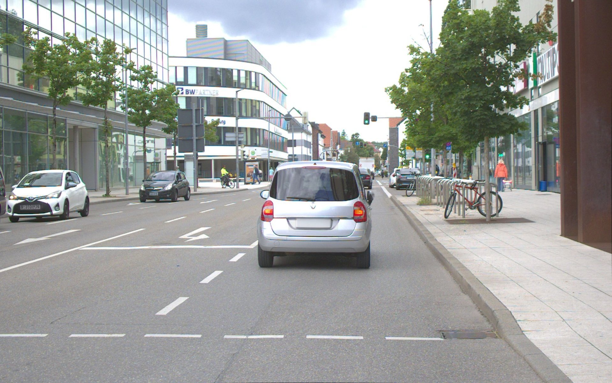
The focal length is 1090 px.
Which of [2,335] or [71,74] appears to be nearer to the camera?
[2,335]

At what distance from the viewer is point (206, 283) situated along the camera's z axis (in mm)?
13578

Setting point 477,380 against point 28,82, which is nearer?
point 477,380

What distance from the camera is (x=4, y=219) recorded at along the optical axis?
89.5 ft

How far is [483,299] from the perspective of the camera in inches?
473

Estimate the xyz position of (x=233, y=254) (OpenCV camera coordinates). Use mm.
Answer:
(-1135, 1068, 17606)

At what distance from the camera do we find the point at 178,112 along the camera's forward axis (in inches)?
2541

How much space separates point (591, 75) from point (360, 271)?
241 inches

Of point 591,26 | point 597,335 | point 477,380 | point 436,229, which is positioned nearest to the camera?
point 477,380

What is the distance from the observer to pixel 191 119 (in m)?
70.7

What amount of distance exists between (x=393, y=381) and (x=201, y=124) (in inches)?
2502

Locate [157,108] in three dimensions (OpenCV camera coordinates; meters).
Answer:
(-8.84, -4.73, 65.87)

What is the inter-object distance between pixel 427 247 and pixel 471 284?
19.7 ft

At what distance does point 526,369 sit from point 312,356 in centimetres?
167

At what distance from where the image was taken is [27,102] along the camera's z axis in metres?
52.4

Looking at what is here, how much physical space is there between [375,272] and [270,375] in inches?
287

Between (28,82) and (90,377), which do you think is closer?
(90,377)

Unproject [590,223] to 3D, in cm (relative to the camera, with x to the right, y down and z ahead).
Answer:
(494, 61, 1883)

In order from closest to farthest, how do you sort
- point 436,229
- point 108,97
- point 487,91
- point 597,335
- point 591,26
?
point 597,335
point 591,26
point 436,229
point 487,91
point 108,97

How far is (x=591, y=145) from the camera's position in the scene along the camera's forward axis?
18.6m

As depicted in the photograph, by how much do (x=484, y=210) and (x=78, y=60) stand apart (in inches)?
845

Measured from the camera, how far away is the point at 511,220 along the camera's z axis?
25341mm

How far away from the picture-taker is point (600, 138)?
18.6 meters
